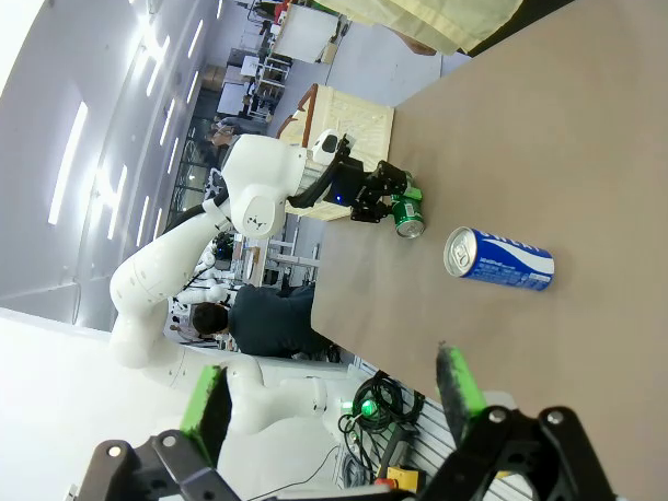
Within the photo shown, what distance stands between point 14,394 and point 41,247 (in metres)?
1.607

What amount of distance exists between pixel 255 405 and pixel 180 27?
208.85 inches

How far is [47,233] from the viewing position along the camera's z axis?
2.514 m

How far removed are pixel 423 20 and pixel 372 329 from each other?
652 millimetres

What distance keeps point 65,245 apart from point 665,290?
3.711 metres

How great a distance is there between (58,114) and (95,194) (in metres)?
1.244

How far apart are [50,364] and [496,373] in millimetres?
1756

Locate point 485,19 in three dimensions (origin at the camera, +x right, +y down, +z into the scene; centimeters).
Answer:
(30.2, -46.5, 65.6)

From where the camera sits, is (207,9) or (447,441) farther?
(207,9)

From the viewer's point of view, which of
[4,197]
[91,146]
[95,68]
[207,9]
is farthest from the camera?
[207,9]

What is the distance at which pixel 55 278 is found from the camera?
9.053ft

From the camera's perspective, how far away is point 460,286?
0.585 metres

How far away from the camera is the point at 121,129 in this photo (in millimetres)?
3663

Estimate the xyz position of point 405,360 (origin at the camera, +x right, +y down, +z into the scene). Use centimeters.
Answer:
(13.0, 19.9, 68.8)

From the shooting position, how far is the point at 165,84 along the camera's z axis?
14.631 feet

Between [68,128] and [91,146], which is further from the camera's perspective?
[91,146]

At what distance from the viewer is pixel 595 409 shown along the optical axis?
0.323m

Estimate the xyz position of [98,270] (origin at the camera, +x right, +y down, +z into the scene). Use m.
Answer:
(-2.571, 0.213, 3.775)

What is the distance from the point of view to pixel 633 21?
314 millimetres

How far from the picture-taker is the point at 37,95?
1925 mm

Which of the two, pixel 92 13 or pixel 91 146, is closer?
pixel 92 13

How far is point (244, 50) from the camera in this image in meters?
4.975

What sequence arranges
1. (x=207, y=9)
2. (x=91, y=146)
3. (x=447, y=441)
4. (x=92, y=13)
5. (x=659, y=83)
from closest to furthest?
(x=659, y=83) → (x=447, y=441) → (x=92, y=13) → (x=91, y=146) → (x=207, y=9)
